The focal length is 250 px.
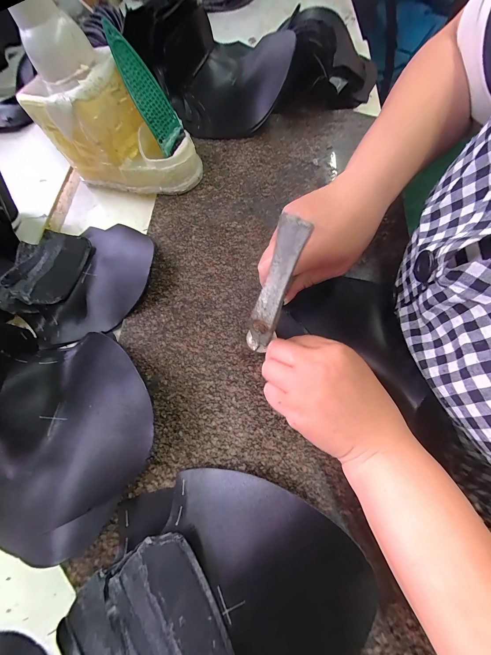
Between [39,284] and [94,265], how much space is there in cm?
6.8

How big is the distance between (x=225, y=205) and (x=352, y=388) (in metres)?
0.30

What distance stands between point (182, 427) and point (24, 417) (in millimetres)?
153

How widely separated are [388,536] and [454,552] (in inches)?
1.24

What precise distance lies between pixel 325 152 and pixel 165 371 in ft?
1.26

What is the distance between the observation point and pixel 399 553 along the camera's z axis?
0.15 meters

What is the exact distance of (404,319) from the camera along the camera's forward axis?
0.761 ft

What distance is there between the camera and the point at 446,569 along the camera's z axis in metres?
0.14

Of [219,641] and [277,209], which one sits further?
[277,209]

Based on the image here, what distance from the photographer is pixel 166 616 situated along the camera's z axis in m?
0.18

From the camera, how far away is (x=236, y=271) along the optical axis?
0.31 metres

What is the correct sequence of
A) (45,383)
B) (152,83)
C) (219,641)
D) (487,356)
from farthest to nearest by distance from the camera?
(152,83), (45,383), (219,641), (487,356)

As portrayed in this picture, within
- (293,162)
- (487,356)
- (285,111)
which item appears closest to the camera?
(487,356)

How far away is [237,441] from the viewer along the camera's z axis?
0.24 meters

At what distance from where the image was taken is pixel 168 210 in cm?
36.0

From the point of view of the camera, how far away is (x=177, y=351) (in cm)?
28.2

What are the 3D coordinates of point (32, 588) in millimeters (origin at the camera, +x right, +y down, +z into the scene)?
(-196, 240, 231)

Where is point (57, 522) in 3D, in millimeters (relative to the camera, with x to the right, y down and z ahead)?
(-161, 168, 216)

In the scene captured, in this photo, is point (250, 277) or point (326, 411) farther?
point (250, 277)

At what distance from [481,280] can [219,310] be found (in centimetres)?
22.7

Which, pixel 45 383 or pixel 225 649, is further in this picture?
pixel 45 383

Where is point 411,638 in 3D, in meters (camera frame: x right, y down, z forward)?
(0.122, 0.228, 0.184)

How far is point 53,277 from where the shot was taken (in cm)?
31.5
